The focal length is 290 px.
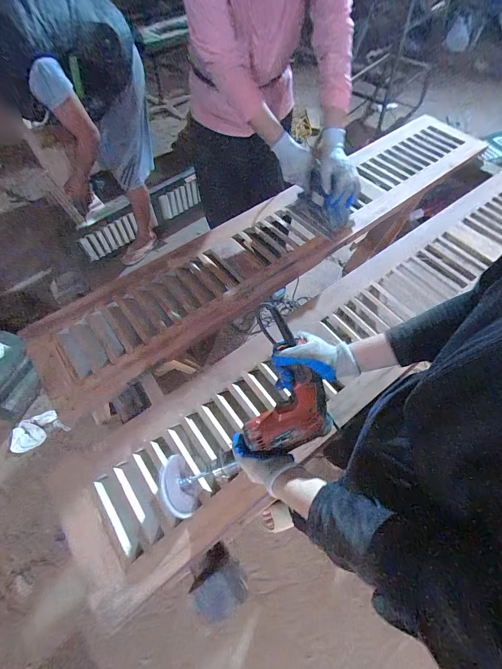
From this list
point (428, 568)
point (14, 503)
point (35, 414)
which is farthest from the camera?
point (35, 414)

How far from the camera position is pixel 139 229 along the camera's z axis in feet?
6.137

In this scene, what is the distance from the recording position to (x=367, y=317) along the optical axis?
0.734 metres

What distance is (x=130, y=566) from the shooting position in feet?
1.620

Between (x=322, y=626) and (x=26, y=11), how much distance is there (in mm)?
2173

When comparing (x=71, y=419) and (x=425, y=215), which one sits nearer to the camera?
(x=71, y=419)

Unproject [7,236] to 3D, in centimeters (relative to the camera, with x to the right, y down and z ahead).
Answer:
(-146.1, -58.9, 176.5)

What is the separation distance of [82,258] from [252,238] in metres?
1.421

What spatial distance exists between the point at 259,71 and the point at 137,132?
2.526 ft

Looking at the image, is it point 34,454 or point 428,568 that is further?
point 34,454

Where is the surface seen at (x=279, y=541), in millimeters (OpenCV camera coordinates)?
(106, 777, 1108)

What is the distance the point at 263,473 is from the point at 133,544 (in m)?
0.272

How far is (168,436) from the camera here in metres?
0.608

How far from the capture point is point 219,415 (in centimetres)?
62.0

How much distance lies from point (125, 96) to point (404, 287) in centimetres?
134.5

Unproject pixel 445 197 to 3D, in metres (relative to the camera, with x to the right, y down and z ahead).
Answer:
(1.186, -0.836, 1.797)

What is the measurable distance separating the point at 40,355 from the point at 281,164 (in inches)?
30.70

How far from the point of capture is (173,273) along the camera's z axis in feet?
2.704

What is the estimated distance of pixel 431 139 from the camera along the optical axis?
43.13 inches

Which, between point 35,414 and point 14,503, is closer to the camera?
point 14,503

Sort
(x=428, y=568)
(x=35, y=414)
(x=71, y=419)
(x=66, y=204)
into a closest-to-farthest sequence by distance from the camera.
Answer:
(x=428, y=568), (x=71, y=419), (x=35, y=414), (x=66, y=204)

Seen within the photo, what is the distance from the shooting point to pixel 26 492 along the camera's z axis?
1214 mm

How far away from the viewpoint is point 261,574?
3.462 ft
